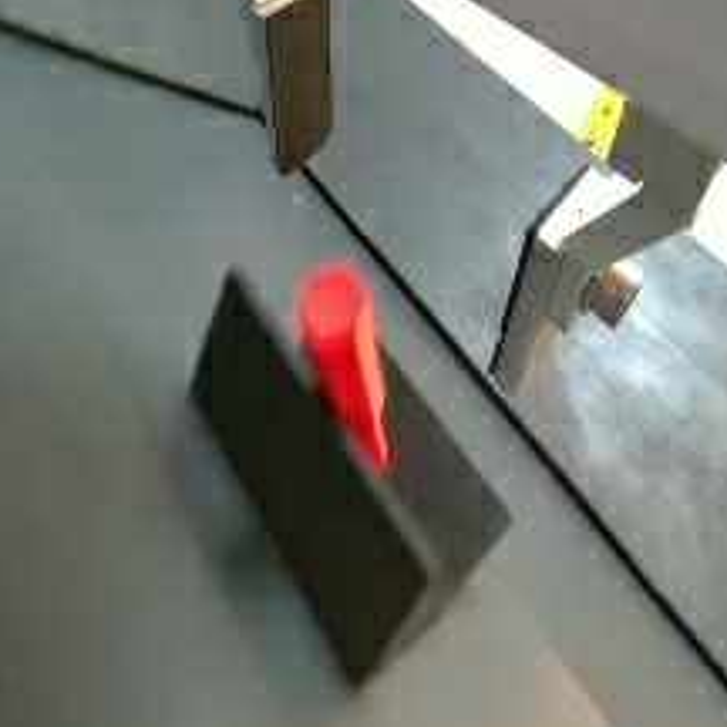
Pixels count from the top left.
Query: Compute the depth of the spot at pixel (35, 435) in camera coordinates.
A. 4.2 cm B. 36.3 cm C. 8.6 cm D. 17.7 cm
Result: D
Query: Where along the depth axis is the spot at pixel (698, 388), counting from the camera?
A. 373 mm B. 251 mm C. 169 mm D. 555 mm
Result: A
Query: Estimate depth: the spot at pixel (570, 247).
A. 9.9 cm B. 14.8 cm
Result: A
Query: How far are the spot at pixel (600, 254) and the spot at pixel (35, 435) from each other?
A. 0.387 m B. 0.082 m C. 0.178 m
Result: C
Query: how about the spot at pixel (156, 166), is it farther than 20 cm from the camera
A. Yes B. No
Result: A
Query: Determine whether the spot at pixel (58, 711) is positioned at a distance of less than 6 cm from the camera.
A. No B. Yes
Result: A
